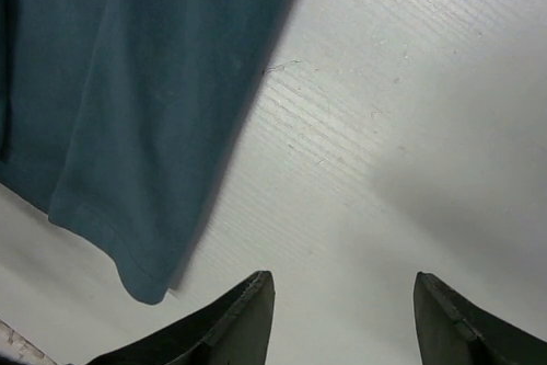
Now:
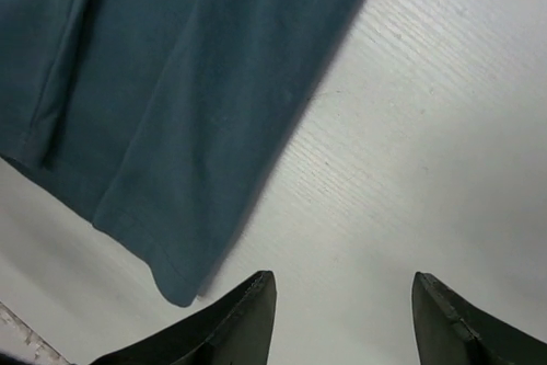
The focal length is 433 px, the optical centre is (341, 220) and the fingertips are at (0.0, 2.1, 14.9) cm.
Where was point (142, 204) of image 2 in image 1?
[96, 195]
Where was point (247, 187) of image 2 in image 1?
[206, 174]
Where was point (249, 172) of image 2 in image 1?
[205, 158]
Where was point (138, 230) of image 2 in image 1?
[96, 223]
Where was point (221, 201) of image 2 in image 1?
[178, 189]
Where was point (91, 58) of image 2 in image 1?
[20, 32]
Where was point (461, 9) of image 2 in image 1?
out of view
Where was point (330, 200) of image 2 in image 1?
[299, 187]
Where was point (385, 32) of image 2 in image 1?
out of view
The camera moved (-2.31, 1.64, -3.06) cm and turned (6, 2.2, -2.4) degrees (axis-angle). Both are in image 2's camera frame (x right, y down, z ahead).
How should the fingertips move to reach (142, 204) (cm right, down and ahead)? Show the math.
Match in image 1: (96, 195)
Lens distortion: small
Corrected for the turn = (96, 195) rotated by (-6, -2.2, 2.4) degrees = (74, 230)
Disparity in x = 74 - 142 = -68 px
Pixels from centre = 74 - 341 = -267 px
Depth = (focal length * move right - pixels from centre * move ahead) / disparity = (433 * (-2.31) - (-267) * (-3.06)) / (-68) = (-1000.23 - 817.02) / (-68) = -1817.25 / (-68) = 26.7 cm
Right of the camera = (x - centre x) * depth / focal length = (142 - 341) * 26.7 / 433 = -12.3 cm
Down from the camera = (y - centre y) * depth / focal length = (204 - 220) * 26.7 / 433 = -1.0 cm
From the fingertips = (right, down, depth) - fingertips = (-12.3, -1.0, 26.7) - (0.0, 2.1, 14.9) = (-12.3, -3.1, 11.8) cm
Would the fingertips close on that exact spot? no
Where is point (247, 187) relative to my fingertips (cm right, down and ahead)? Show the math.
Match in image 1: (206, 174)
Lens distortion: small
Corrected for the turn = (206, 174) rotated by (-6, -2.2, 2.4) degrees = (190, 213)
Disparity in x = 190 - 247 = -57 px
Pixels from centre = 190 - 341 = -151 px
Depth = (focal length * move right - pixels from centre * move ahead) / disparity = (433 * (-2.31) - (-151) * (-3.06)) / (-57) = (-1000.23 - 462.06) / (-57) = -1462.29 / (-57) = 25.7 cm
Right of the camera = (x - centre x) * depth / focal length = (247 - 341) * 25.7 / 433 = -5.6 cm
Down from the camera = (y - centre y) * depth / focal length = (187 - 220) * 25.7 / 433 = -2.0 cm
From the fingertips = (right, down, depth) - fingertips = (-5.6, -2.0, 25.7) - (0.0, 2.1, 14.9) = (-5.6, -4.1, 10.8) cm
Would the fingertips close on that exact spot? no
